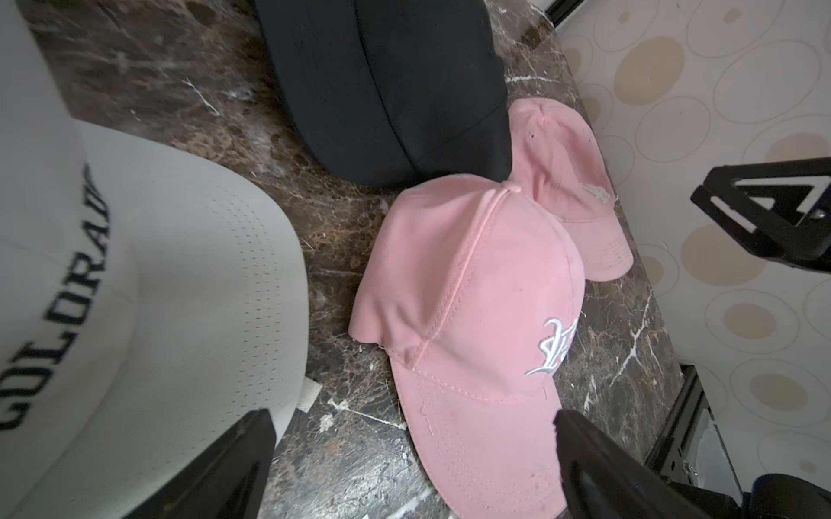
Q: How far is it, along the gripper's heading, from the fingertips to the white brim @ (214,361) in millimeters? Leave out the unit.
A: 42
Q: Estimate how far from the lens the pink cap @ (468,301) is. Give it in millimeters. Leave out the unit.
A: 166
Q: If the jaws kept going straight ahead, would they pass within 22 mm of the pink cap @ (468,301)? (yes/no)
A: no
Q: Left or right: which way must the jaws travel to line up with the white brim @ (214,361)?
A: left
